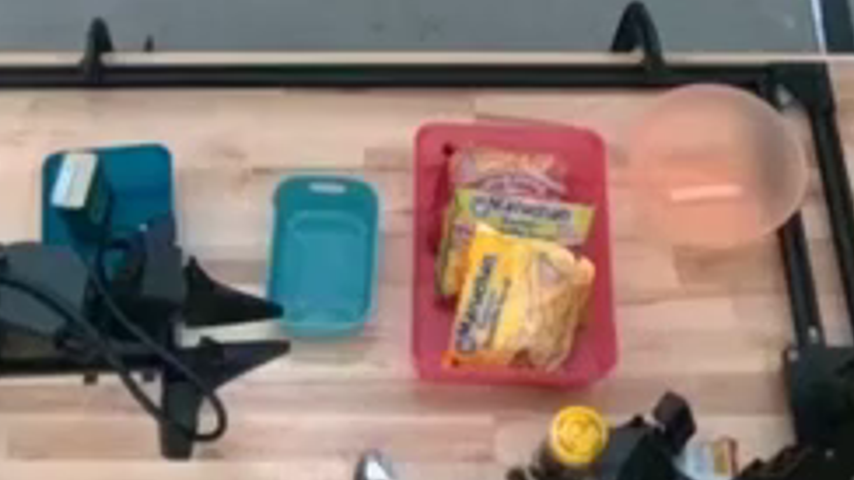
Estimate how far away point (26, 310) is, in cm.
67.6
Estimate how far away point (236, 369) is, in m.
0.802
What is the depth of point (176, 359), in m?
0.759
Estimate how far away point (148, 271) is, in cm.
72.5
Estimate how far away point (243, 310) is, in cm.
82.3
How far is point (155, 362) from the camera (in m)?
0.777
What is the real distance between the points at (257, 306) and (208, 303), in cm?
3.6
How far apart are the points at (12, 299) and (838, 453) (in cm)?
54.8
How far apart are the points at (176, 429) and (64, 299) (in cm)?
11.4
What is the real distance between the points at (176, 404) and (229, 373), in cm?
7.7
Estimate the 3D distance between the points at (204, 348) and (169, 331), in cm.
4.3
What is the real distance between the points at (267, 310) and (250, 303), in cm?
1.5
